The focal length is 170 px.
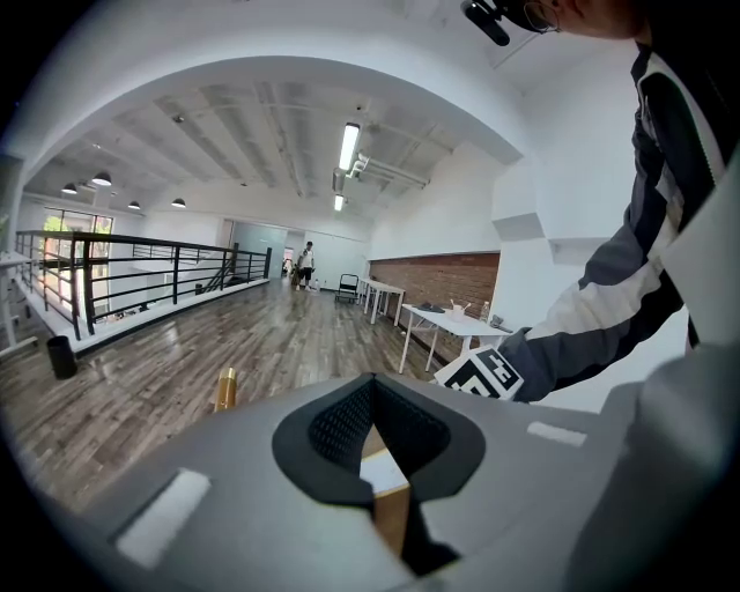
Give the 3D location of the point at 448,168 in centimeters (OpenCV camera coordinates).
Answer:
(114.7, -185.7, 221.4)

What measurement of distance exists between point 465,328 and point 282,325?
2390mm

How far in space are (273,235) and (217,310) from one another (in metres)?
3.850

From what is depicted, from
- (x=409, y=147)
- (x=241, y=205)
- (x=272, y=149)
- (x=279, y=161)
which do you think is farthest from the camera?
(x=241, y=205)

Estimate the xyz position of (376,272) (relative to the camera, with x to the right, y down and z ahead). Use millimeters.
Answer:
(127, -583, 5613)

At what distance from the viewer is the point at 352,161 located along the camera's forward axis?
2.566m

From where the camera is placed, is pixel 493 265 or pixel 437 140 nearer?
pixel 493 265

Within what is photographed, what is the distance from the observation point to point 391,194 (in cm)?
411.1

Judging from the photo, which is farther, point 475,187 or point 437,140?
point 437,140

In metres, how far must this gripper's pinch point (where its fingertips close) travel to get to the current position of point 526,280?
1.482

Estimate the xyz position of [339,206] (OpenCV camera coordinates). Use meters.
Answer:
(-0.983, -2.498, 4.851)

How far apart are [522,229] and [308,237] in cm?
547.6

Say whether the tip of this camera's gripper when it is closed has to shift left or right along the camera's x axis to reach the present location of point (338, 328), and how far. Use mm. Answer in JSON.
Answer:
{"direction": "left", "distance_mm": 567}

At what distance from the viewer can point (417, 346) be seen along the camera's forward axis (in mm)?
2594

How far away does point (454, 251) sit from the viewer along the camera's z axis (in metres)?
1.997

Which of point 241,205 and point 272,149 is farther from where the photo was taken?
point 241,205

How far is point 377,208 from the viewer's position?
5.528m

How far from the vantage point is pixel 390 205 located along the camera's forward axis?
4.673m

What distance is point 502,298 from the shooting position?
1247 millimetres

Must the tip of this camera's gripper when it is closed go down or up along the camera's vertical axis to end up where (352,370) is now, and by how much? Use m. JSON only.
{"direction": "down", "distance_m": 0.761}

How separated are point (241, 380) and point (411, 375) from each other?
1.595 m

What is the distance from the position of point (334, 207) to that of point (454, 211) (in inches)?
168.45

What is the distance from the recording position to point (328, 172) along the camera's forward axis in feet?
13.069

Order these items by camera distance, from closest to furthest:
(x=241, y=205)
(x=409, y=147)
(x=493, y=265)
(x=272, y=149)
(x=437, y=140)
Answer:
(x=493, y=265), (x=437, y=140), (x=409, y=147), (x=272, y=149), (x=241, y=205)

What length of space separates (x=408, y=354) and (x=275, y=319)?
6.887 ft

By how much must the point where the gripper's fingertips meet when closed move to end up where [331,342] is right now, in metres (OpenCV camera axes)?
(-0.554, 0.646, 2.117)

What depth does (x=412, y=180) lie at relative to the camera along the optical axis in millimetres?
2764
